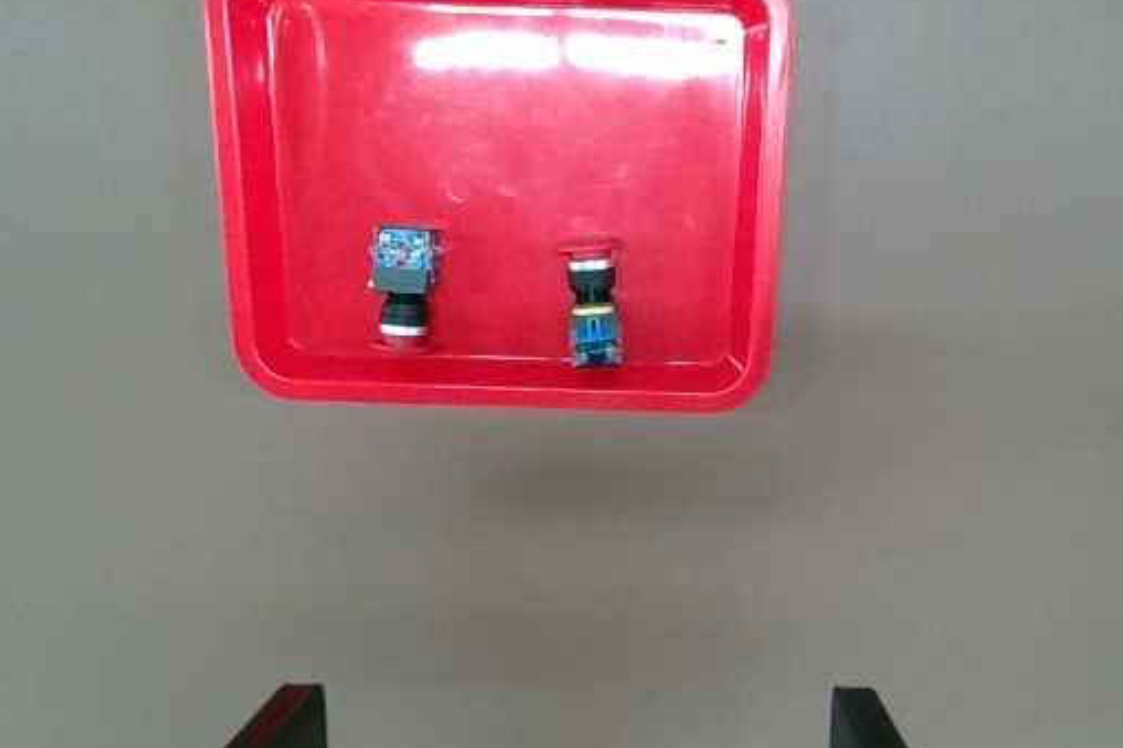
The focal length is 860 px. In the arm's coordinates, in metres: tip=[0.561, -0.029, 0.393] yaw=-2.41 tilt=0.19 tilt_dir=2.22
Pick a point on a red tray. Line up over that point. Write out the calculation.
Red tray: at (499, 65)
Where the gripper would land: (628, 309)
Error right in the image ≈ -0.074 m
Error up in the image ≈ 0.150 m
Image right, in the arm's axes = (cos(yaw), sin(yaw)) = (cos(-2.41), sin(-2.41)) = (-0.744, -0.668)
Image up, in the arm's axes = (-sin(yaw), cos(yaw)) = (0.668, -0.744)
Move = error right × image right + error up × image up = -0.074 × (-0.744, -0.668) + 0.150 × (0.668, -0.744) = (0.155, -0.062) m
Target = tip + move = (0.561, -0.029) + (0.155, -0.062) = (0.716, -0.091) m
Distance to move = √(0.155² + (-0.062)²) = 0.167 m
Already lined up (within 0.02 m)? 0.167 ≥ 0.02, so no
